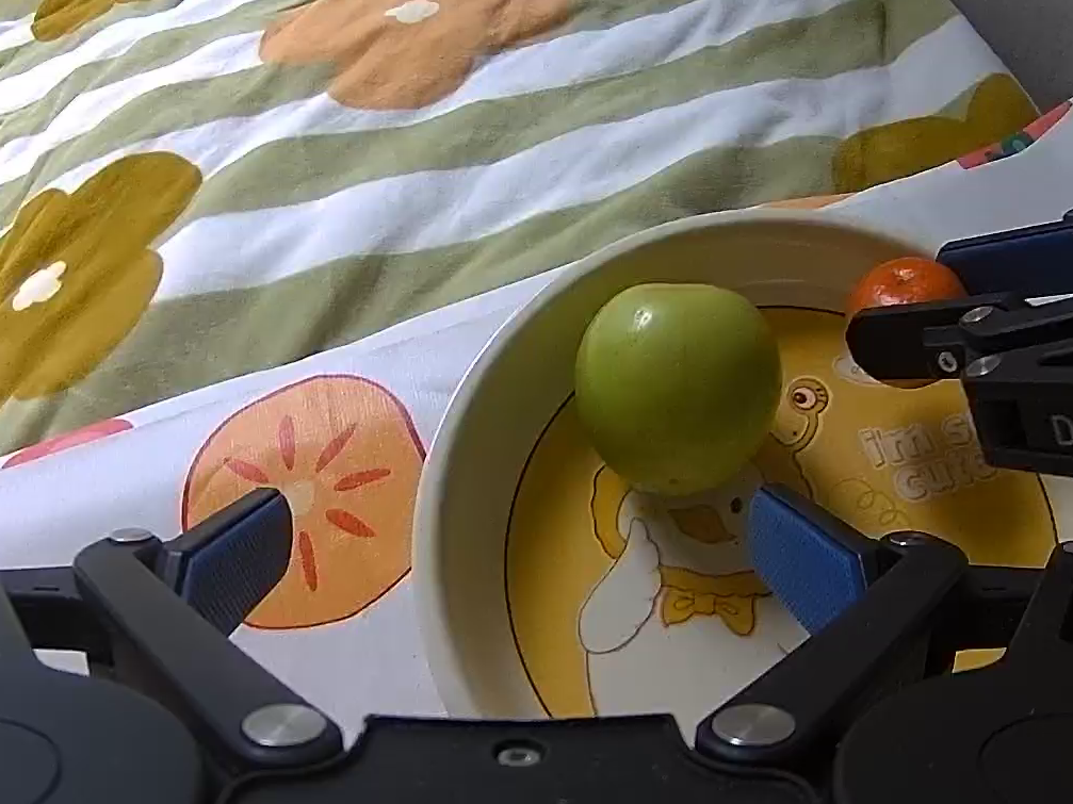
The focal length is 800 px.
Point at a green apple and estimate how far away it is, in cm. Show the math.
Pixel: (678, 368)
Opposite edges: (678, 284), (678, 494)
Apparent size = 494 - 284 = 210 px
Physical size ≈ 5.4 cm
Distance from the camera = focal length × physical size / apparent size = 800 × 5.4 / 210 = 20.6 cm
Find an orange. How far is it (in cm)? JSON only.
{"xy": [334, 441], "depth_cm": 24.3}
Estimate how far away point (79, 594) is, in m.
0.09
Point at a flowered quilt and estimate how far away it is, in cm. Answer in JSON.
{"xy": [340, 95], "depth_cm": 63.6}
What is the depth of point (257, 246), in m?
0.53
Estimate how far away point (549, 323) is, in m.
0.22
